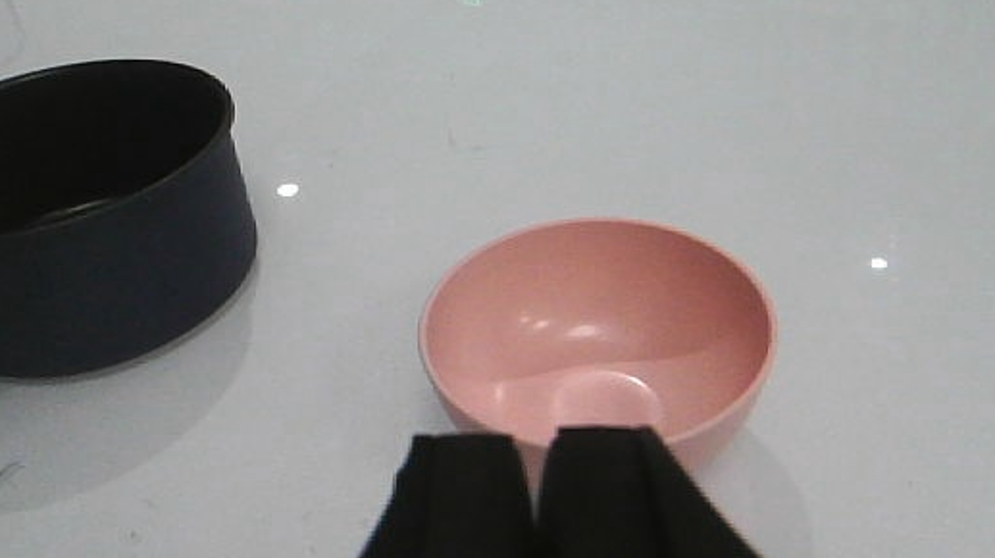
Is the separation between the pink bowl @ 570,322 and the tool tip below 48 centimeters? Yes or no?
yes
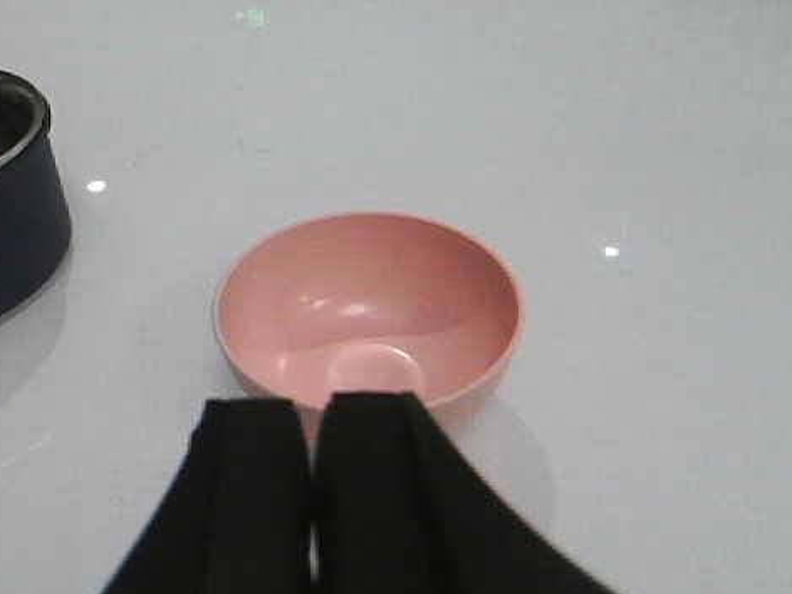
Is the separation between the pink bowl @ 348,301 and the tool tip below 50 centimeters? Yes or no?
yes
